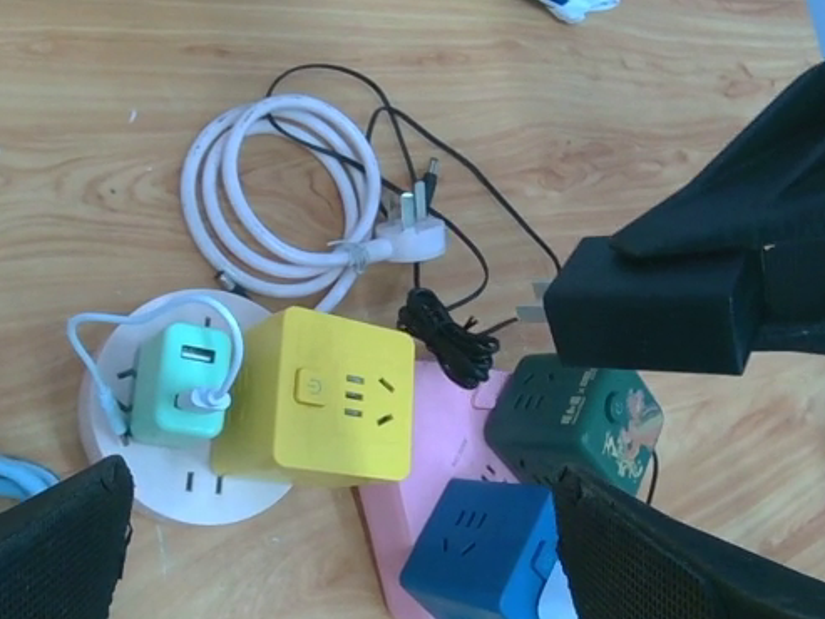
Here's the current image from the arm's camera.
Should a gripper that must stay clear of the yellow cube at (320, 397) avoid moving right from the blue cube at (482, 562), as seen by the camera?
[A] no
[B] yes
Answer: A
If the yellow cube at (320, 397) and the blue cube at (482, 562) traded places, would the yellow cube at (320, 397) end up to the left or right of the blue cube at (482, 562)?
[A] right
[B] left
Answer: A
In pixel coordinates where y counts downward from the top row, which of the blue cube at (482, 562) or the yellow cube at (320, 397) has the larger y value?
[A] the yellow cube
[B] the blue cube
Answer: B
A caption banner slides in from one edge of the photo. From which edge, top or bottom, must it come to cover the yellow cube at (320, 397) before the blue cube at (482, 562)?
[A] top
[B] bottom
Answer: A
